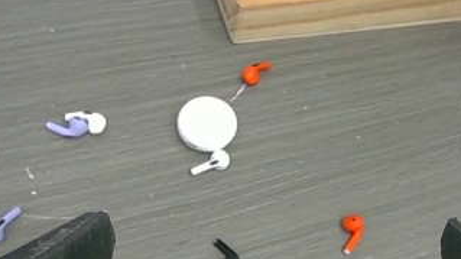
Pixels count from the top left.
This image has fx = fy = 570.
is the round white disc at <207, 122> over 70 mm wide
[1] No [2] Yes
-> [1]
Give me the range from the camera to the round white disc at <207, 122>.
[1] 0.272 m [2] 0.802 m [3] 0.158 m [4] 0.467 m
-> [4]
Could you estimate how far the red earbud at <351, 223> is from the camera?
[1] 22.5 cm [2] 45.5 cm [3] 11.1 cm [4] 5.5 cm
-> [2]
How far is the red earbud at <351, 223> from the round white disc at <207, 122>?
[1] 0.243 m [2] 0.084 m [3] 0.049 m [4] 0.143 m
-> [4]
